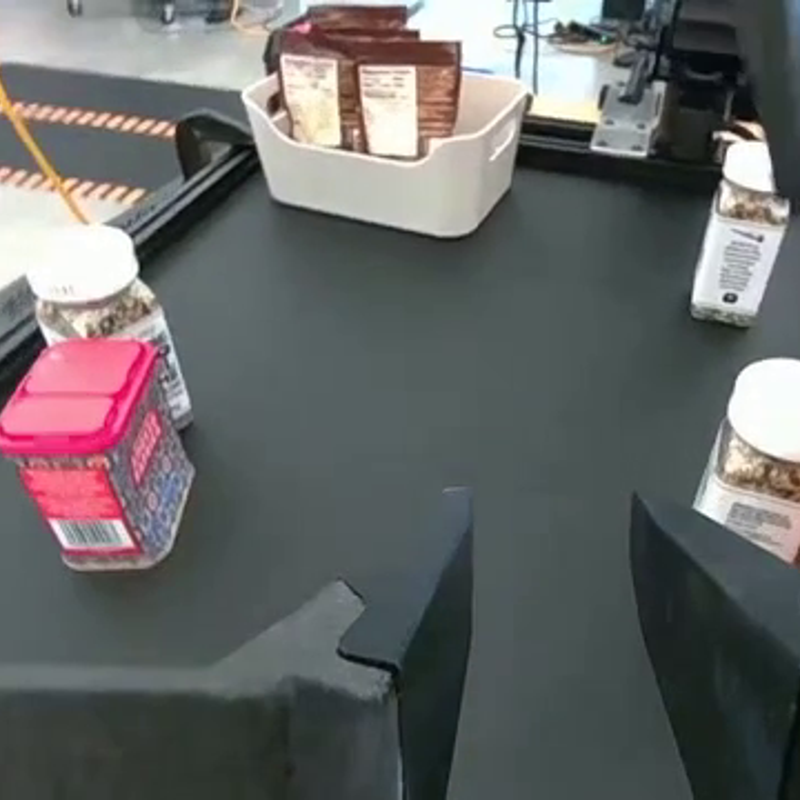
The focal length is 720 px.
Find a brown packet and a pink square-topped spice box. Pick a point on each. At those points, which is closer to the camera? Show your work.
Brown packet: at (405, 70), depth ≈ 49.2 cm
Pink square-topped spice box: at (90, 441), depth ≈ 26.8 cm
Depths: 26.8 < 49.2
Closer: pink square-topped spice box
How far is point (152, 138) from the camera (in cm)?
274.9
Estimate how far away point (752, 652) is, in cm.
6.7
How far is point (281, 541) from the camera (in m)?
0.335
